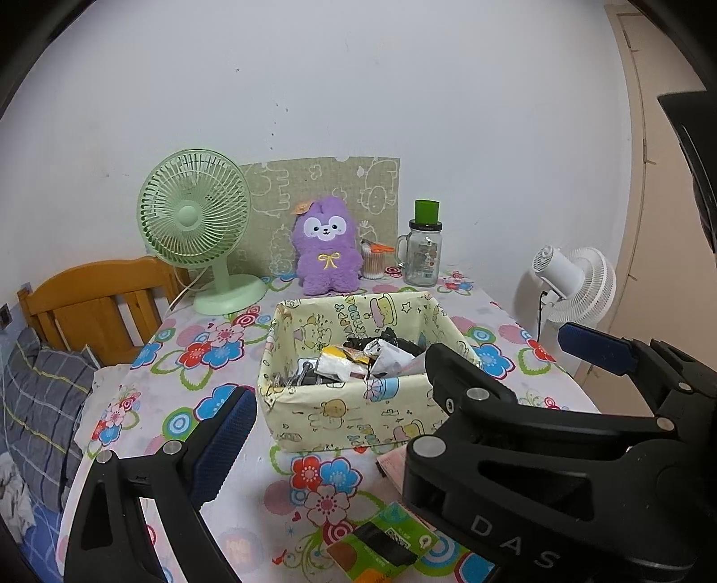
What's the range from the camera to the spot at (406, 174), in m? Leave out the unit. 0.610
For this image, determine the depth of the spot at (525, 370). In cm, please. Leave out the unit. 35.1
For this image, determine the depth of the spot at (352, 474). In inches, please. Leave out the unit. 9.2
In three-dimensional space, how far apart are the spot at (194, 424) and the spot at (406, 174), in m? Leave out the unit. 0.662
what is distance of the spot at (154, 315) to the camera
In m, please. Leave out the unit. 0.632
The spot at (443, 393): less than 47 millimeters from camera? nope
